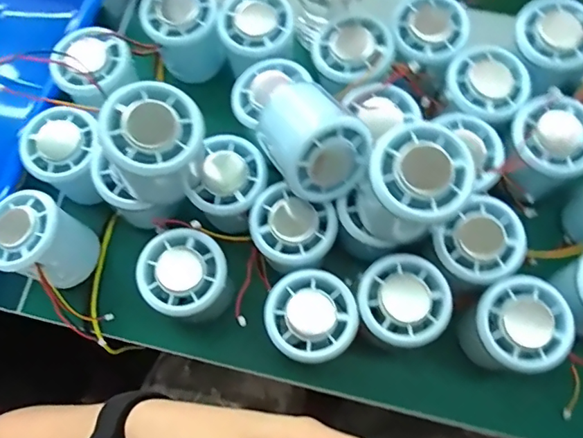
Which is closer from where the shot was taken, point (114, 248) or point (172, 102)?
point (172, 102)

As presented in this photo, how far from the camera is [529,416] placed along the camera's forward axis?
0.346m

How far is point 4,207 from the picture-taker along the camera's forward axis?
0.347 metres

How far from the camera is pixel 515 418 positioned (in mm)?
348

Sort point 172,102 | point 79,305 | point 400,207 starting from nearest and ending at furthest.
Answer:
point 400,207
point 172,102
point 79,305

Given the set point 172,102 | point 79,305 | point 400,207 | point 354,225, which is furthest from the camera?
point 79,305

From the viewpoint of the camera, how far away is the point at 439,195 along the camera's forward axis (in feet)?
0.911

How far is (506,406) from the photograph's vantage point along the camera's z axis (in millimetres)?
350

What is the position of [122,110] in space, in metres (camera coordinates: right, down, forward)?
(-0.096, -0.060, 0.295)

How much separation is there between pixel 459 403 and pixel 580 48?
26.6 cm

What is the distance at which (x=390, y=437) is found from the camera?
1.621 feet

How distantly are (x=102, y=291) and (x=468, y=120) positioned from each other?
0.958ft

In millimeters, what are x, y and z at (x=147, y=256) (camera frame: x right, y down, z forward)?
(-94, 26, 329)

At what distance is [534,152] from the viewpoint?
1.160ft

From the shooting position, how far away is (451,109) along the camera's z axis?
0.366 meters

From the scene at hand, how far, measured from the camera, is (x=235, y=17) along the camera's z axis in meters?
0.389

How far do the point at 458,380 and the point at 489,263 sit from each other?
96 millimetres

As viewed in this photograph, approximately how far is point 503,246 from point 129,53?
298 millimetres

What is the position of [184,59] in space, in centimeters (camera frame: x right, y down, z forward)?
(-8.5, -12.4, 41.6)

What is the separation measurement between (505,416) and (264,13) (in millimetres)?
342

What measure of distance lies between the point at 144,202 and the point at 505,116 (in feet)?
0.834

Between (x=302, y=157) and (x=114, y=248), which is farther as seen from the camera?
(x=114, y=248)

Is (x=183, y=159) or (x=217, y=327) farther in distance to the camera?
(x=217, y=327)
